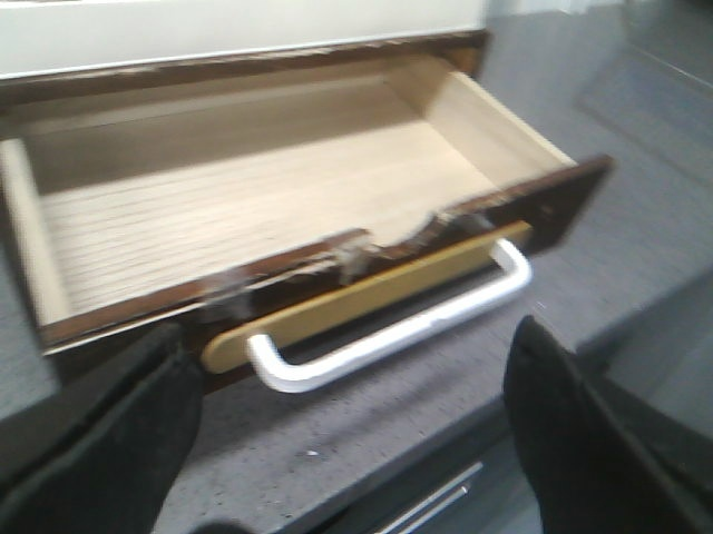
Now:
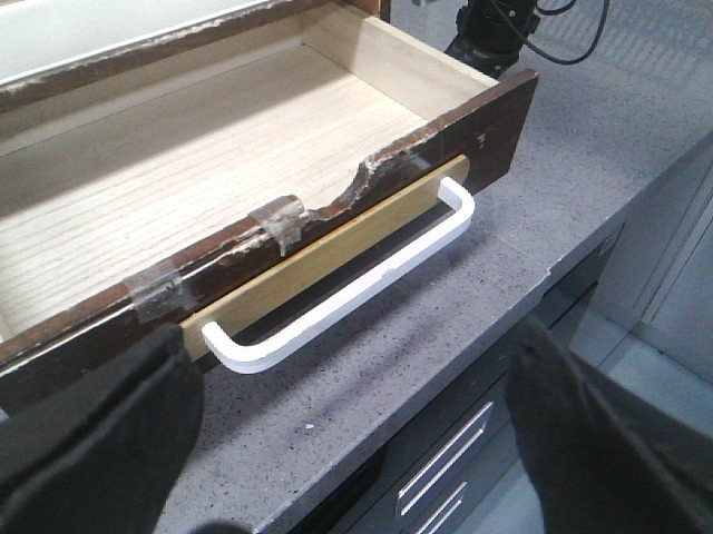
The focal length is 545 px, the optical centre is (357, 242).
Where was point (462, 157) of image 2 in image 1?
[526, 225]
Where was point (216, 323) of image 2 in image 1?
[266, 336]
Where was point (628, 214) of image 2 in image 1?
[660, 311]
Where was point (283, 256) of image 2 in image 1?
[341, 284]
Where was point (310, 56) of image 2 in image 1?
[387, 94]
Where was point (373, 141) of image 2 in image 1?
[435, 189]
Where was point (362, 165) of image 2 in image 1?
[432, 213]
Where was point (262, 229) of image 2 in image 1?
[333, 256]
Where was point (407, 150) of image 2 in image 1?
[482, 209]
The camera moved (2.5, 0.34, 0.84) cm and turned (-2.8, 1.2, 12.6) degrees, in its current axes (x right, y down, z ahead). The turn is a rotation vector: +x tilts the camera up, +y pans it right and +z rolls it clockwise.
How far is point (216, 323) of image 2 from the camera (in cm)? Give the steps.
Same point in image 1: (266, 336)
Lens distortion: small
Corrected for the turn = (266, 336) rotated by (2.8, -1.2, -12.6) degrees = (275, 328)
Shift in x = 275 − 216 = 59 px
Pixels from centre = 275 − 357 = -82 px
Depth = (focal length × move right − pixels from centre × move ahead) / shift = (545 × 2.5 − (-82) × 0.84) / 59 = (1362.5 − (-68.88)) / 59 = 1431.38 / 59 = 24.3 cm
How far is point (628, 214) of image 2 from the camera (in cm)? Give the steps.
Same point in image 1: (660, 311)
Lens distortion: small
Corrected for the turn = (660, 311) rotated by (2.8, -1.2, -12.6) degrees = (649, 218)
Shift in x = 649 − 628 = 21 px
Pixels from centre = 649 − 357 = 292 px
Depth = (focal length × move right − pixels from centre × move ahead) / shift = (545 × 2.5 − 292 × 0.84) / 21 = (1362.5 − 245.28) / 21 = 1117.22 / 21 = 53.2 cm
